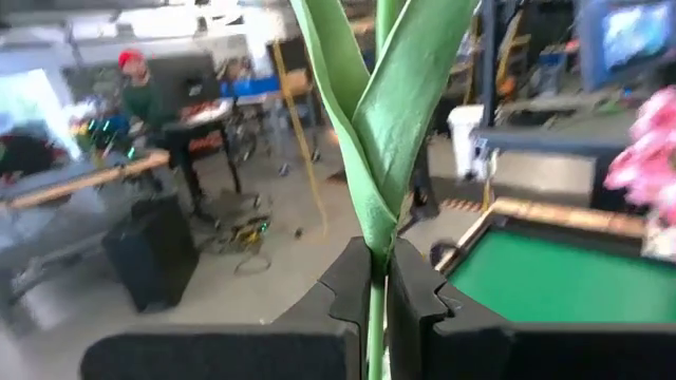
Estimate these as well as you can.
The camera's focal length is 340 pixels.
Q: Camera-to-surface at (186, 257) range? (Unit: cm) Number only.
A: 238
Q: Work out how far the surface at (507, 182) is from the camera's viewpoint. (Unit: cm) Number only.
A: 286
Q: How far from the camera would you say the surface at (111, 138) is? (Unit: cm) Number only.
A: 261
